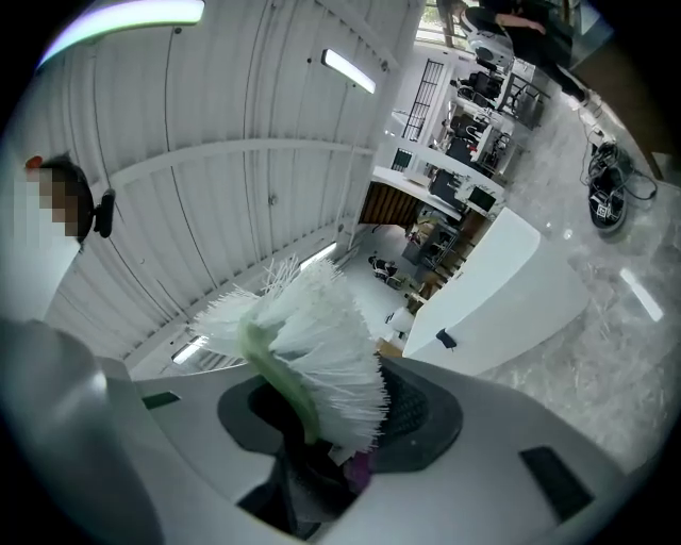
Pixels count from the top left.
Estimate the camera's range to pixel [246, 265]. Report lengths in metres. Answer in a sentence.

I'd estimate 2.16m.

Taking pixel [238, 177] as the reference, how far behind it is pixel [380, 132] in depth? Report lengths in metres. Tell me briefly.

Around 1.26m deeper.

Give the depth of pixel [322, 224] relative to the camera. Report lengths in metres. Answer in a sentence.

The camera is 3.34m from pixel [322, 224].

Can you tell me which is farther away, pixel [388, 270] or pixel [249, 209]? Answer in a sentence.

Pixel [388, 270] is further.

